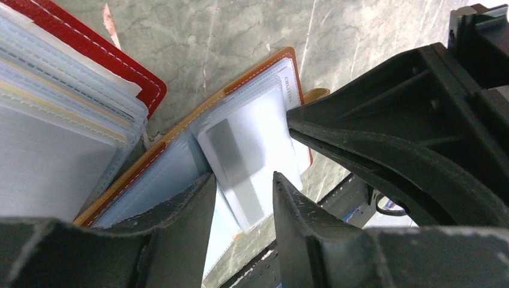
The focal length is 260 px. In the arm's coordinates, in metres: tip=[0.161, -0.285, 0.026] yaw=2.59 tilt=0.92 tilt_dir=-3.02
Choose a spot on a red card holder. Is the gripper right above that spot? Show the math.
Red card holder: pixel (51, 18)
Where the gripper would land: (238, 173)
Offset right in the image ≈ -0.072 m
Offset up in the image ≈ 0.078 m
Image right, in the arm's axes = (cos(yaw), sin(yaw)) = (cos(2.59), sin(2.59)) = (-0.852, 0.524)
Image up, in the arm's axes = (-sin(yaw), cos(yaw)) = (-0.524, -0.852)
Move = offset right × image right + offset up × image up = -0.072 × (-0.852, 0.524) + 0.078 × (-0.524, -0.852) = (0.020, -0.104) m
Target = tip + move = (0.161, -0.285) + (0.020, -0.104) = (0.181, -0.389) m
Length of the move = √(0.020² + (-0.104)²) = 0.106 m
Lined up (within 0.02 m)? 0.106 ≥ 0.02, so no
